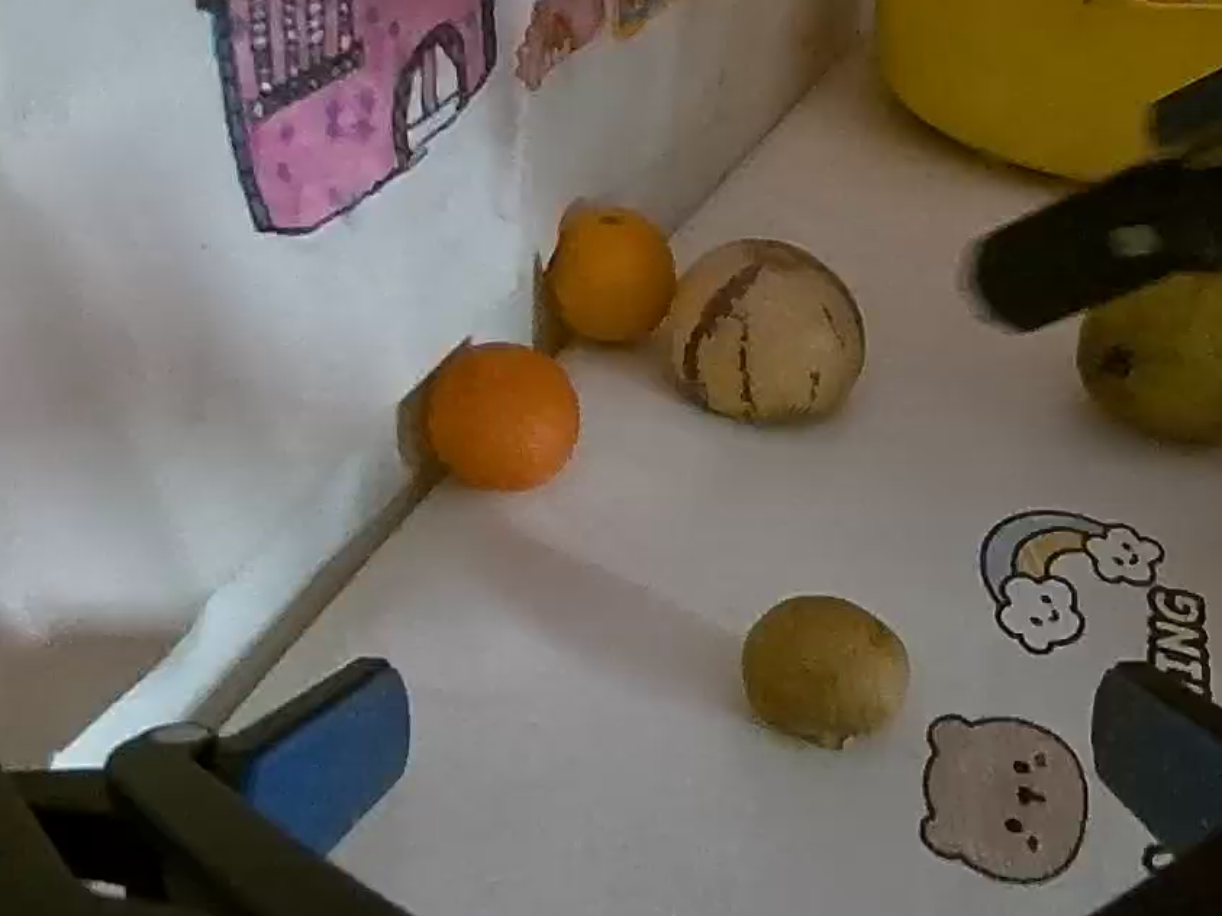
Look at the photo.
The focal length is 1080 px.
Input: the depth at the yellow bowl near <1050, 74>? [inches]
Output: roughly 15.5 inches
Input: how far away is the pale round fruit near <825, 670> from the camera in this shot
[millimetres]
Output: roughly 180 millimetres
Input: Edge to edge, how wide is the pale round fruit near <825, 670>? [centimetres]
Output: roughly 3.0 centimetres
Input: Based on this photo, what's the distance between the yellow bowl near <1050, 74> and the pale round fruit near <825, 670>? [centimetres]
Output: roughly 29.5 centimetres
